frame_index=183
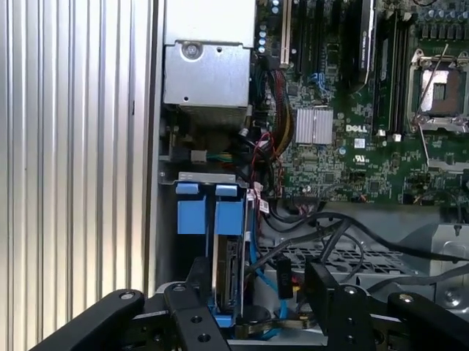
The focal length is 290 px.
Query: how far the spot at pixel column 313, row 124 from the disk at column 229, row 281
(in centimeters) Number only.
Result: 21.4
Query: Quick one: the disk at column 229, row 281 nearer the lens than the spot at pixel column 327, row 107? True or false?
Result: True.
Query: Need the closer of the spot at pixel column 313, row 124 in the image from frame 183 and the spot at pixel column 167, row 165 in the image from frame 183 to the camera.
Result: spot at pixel column 167, row 165 in the image from frame 183
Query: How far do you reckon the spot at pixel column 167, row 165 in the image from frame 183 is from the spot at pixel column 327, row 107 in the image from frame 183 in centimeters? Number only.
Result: 22.2
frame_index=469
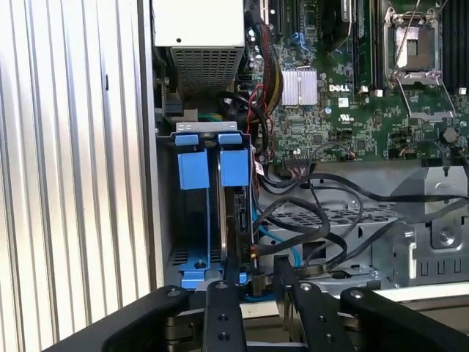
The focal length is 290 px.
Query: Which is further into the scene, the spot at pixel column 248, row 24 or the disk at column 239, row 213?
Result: spot at pixel column 248, row 24
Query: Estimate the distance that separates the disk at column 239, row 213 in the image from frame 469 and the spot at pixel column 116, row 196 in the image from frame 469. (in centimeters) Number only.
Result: 19.4
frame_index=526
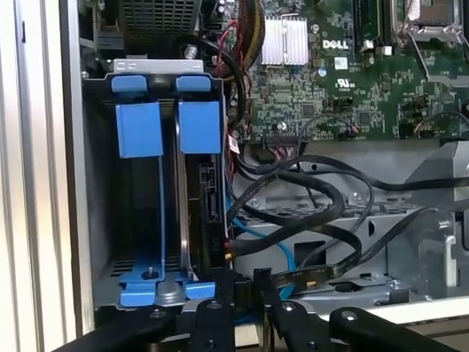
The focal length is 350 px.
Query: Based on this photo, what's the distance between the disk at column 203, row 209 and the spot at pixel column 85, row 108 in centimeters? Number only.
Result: 7.5
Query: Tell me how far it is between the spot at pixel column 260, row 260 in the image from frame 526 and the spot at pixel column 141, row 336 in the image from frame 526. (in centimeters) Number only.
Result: 14.4
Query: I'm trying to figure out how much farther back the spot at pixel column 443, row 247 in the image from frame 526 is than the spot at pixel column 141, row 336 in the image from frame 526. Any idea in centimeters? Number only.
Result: 10.3
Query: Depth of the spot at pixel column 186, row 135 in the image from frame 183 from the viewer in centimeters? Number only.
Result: 26.0
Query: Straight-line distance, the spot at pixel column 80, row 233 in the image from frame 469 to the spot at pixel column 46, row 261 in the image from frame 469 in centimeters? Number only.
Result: 5.1
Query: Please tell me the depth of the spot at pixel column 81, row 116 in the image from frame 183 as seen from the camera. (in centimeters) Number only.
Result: 37.1
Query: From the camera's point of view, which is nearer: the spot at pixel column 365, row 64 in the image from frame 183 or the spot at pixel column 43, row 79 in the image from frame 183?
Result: spot at pixel column 365, row 64 in the image from frame 183
